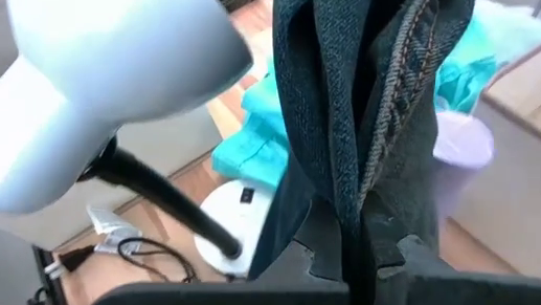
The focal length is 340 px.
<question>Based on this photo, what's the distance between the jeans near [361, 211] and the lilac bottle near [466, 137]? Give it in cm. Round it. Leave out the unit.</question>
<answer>20</answer>
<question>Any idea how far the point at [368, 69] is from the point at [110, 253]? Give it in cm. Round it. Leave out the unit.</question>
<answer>48</answer>
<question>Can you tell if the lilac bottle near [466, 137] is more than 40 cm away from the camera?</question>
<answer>No.</answer>
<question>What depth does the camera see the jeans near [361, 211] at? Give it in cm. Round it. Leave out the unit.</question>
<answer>9</answer>
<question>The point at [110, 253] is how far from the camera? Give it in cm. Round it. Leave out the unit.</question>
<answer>48</answer>
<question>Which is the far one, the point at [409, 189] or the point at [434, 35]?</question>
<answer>point at [409, 189]</answer>
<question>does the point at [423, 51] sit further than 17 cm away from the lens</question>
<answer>No.</answer>
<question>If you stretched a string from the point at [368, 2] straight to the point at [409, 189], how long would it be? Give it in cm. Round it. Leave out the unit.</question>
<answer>7</answer>
